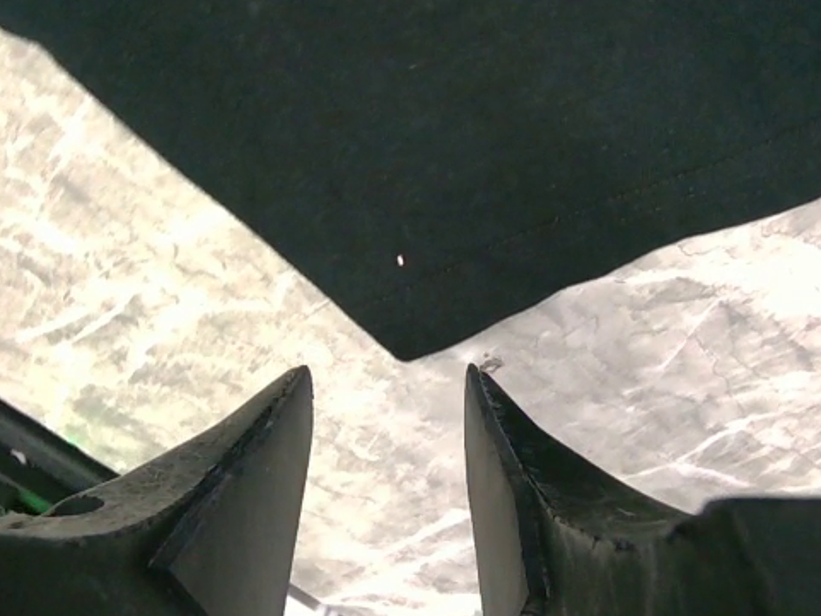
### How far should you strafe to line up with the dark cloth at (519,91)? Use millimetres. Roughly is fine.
Right by 32 mm.

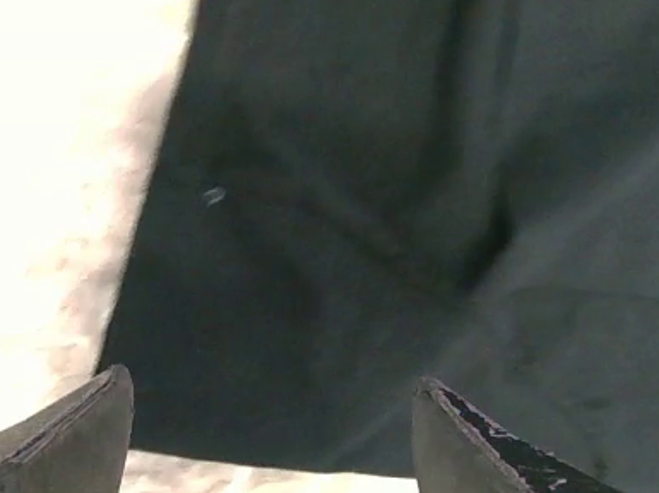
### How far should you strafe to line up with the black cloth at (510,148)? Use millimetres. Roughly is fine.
Right by 79 mm.

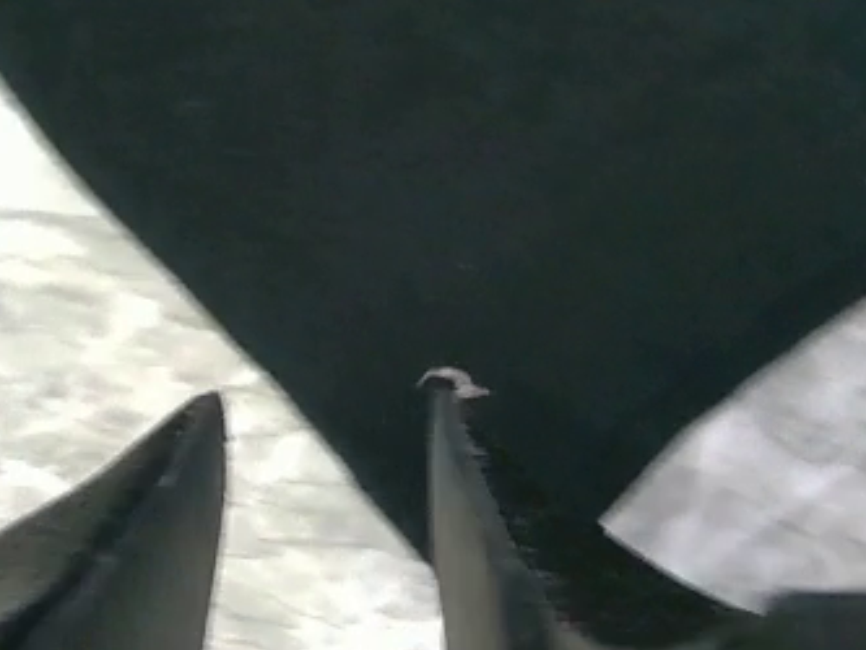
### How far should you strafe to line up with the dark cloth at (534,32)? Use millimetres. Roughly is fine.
Right by 35 mm.

